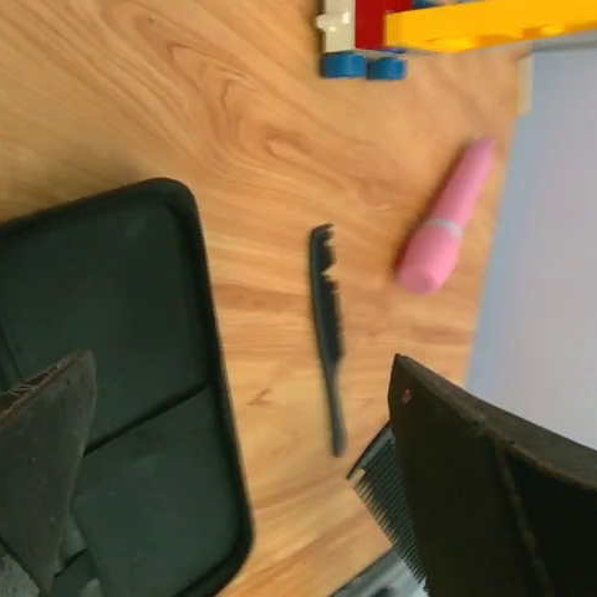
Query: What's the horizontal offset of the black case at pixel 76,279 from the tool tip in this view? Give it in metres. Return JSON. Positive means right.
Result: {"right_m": -0.063}
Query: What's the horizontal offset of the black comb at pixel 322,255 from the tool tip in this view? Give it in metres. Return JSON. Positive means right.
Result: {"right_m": 0.055}
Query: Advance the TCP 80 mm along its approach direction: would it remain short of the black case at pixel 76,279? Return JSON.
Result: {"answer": false}
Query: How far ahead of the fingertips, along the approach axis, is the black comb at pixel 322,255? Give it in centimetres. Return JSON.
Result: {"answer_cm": 18.4}
